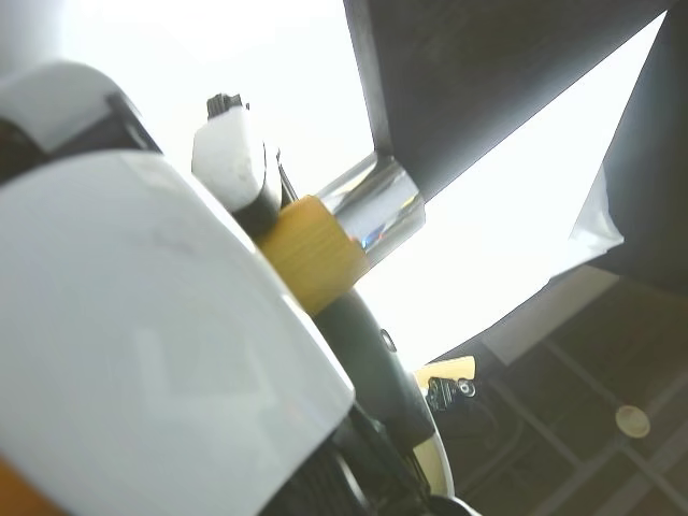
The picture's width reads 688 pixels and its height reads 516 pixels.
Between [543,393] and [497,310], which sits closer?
[497,310]

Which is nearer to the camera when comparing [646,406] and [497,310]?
[497,310]

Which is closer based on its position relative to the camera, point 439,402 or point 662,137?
point 439,402

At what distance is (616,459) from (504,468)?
0.56 m

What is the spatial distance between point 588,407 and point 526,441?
1.289 feet

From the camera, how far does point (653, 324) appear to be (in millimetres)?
2070

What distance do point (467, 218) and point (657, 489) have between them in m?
2.12

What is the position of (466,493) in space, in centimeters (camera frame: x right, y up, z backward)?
(59.1, -111.9, -191.1)

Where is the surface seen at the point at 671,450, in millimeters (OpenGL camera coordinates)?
(1609, -831, -1770)

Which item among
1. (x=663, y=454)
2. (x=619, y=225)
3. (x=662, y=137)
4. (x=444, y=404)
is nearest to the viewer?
(x=444, y=404)

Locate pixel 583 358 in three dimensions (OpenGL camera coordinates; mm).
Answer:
(1305, -401, -2023)

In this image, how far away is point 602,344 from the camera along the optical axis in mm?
2037

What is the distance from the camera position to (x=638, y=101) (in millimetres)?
457

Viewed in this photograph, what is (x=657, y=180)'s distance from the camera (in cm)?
57.0

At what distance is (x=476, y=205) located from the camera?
0.47 metres

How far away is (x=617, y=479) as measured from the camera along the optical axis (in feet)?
5.74

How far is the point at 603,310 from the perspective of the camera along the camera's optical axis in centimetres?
211.0

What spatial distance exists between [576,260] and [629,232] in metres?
0.12

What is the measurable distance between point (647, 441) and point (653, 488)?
220mm

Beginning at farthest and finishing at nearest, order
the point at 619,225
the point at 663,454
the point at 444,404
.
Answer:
the point at 663,454, the point at 619,225, the point at 444,404

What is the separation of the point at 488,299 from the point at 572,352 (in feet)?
5.68

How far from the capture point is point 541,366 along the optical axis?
2041 millimetres

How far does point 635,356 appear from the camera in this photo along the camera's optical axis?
78.59 inches
